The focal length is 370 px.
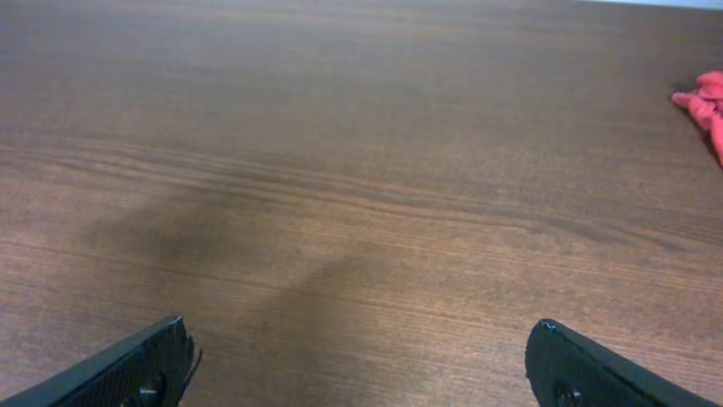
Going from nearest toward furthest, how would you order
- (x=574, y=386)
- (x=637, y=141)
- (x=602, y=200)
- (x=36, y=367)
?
(x=574, y=386)
(x=36, y=367)
(x=602, y=200)
(x=637, y=141)

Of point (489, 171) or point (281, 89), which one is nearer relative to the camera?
point (489, 171)

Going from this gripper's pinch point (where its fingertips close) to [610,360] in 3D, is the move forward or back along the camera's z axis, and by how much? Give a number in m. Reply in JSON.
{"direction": "back", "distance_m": 0.025}

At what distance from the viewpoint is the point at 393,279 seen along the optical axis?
0.767 feet

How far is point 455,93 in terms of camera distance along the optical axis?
364mm

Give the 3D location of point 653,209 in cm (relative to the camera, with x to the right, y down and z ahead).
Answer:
(22.2, 0.6, 27.3)

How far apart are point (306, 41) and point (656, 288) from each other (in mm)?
401

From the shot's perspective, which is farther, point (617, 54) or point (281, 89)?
point (617, 54)

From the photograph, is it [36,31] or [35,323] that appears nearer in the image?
[35,323]

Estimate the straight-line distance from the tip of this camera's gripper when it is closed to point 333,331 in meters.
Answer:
0.125

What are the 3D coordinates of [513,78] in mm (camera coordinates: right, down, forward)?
(162, -130, 382)

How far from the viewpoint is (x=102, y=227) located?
0.841 feet

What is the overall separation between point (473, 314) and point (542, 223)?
0.093m

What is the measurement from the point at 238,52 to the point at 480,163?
0.291m

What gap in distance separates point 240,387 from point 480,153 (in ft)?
0.807

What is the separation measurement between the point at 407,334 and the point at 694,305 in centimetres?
18.0

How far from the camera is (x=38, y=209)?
0.266 m

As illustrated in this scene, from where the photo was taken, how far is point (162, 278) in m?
0.232

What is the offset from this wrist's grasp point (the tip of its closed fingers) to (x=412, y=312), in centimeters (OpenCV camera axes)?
(3.3, 3.1, 12.5)

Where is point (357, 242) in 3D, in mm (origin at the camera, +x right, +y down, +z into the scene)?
(-1, 27, 251)

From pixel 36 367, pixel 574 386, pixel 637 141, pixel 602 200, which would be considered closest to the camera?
pixel 574 386

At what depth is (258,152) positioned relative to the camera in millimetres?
307

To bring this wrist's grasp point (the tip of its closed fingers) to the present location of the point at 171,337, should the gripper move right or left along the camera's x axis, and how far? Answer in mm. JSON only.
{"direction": "left", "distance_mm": 44}

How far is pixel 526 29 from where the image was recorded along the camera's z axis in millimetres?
452

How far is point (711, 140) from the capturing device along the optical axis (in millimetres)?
323

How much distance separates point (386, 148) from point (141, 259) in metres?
0.200

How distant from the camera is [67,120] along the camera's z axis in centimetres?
33.1
